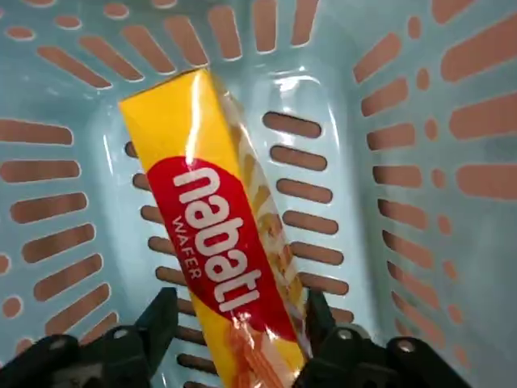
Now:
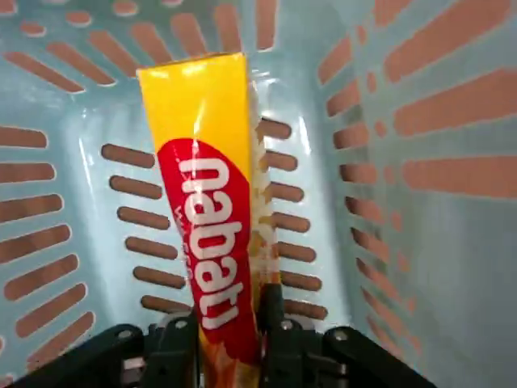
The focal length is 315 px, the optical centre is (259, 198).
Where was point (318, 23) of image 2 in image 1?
[361, 17]
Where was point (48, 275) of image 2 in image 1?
[73, 275]
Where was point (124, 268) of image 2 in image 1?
[147, 269]
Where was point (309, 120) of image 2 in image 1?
[341, 120]
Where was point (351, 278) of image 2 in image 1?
[381, 283]
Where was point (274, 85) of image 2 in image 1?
[304, 82]
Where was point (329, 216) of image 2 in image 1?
[358, 218]
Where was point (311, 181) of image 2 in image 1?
[340, 182]
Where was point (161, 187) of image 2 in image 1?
hidden
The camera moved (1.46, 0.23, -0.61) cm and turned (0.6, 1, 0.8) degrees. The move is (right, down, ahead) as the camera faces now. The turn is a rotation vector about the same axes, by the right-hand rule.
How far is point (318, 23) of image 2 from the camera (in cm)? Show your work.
Same point in image 1: (361, 17)
Lens distortion: small
Without the rotation = (361, 17) rotated by (-0.6, -1, -0.8) degrees = (352, 21)
Disparity in x = 352 − 318 = 34 px
Pixels from centre = 352 − 259 = 93 px
Depth = (focal length × move right − pixels from centre × move ahead) ÷ disparity = (315 × 1.46 − 93 × (-0.61)) ÷ 34 = (459.9 − (-56.73)) ÷ 34 = 516.63 ÷ 34 = 15.2 cm
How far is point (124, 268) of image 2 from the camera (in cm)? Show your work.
Same point in image 1: (147, 269)
Lens distortion: small
Without the rotation = (147, 269) rotated by (-0.6, -1, -0.8) degrees = (142, 275)
Disparity in x = 142 − 124 = 18 px
Pixels from centre = 142 − 259 = -117 px
Depth = (focal length × move right − pixels from centre × move ahead) ÷ disparity = (315 × 1.46 − (-117) × (-0.61)) ÷ 18 = (459.9 − 71.37) ÷ 18 = 388.53 ÷ 18 = 21.6 cm
